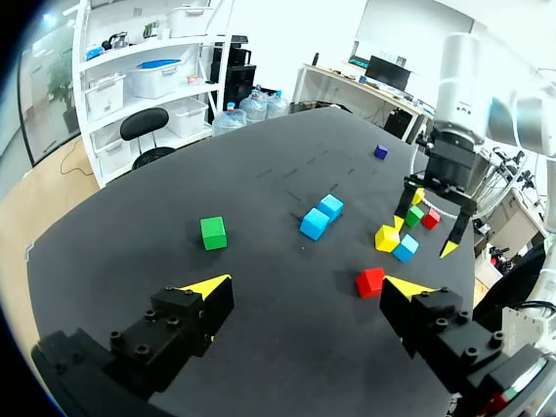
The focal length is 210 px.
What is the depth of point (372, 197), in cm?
42.3
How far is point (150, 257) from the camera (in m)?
0.21
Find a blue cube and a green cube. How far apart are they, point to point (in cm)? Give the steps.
Blue cube: pixel (315, 221), depth ≈ 29.3 cm
Green cube: pixel (213, 230), depth ≈ 23.8 cm
Difference in the image plane ≈ 12.9 cm
Depth difference = 29.3 - 23.8 = 5.5 cm
Distance = √(difference in the image plane² + depth difference²) = √(12.9² + 5.5²) = 14.0 cm
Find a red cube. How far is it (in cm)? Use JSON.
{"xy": [369, 282], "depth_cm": 24.0}
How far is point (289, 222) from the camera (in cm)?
31.9
